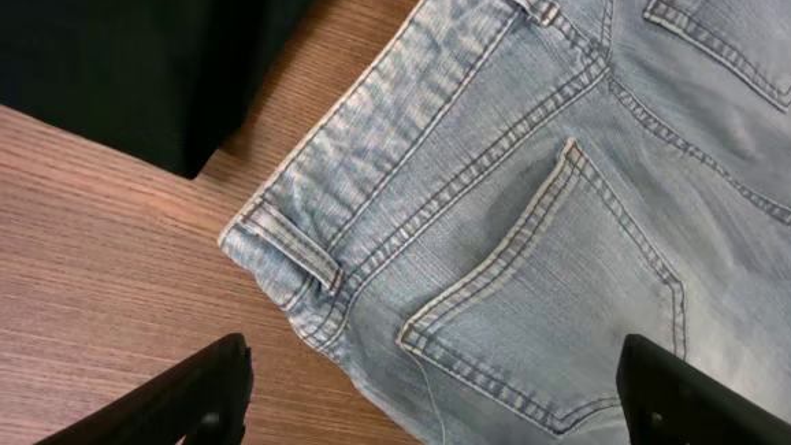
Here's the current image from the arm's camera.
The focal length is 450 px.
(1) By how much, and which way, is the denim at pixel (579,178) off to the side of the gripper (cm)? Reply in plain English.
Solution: Measured left/right from the fingertips, the denim at pixel (579,178) sits 7.4 cm right.
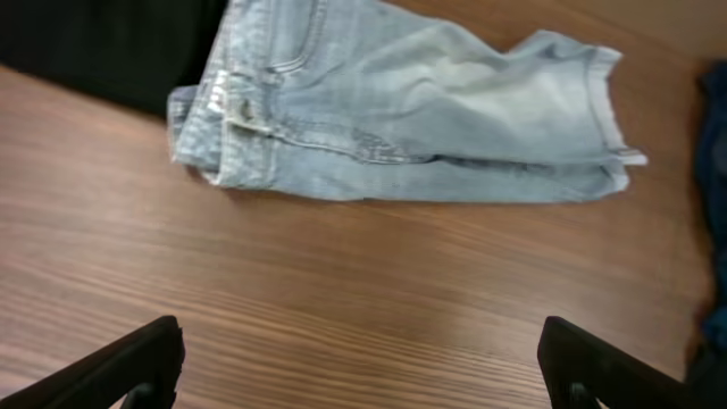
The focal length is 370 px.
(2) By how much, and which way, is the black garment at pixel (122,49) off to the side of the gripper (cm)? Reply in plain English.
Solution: Measured left/right from the fingertips, the black garment at pixel (122,49) sits 22.2 cm left.
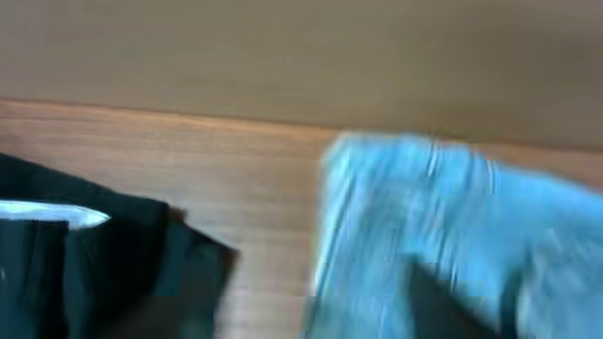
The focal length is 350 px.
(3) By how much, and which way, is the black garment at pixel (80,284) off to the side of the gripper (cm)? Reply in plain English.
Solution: Measured left/right from the fingertips, the black garment at pixel (80,284) sits 14.9 cm left.
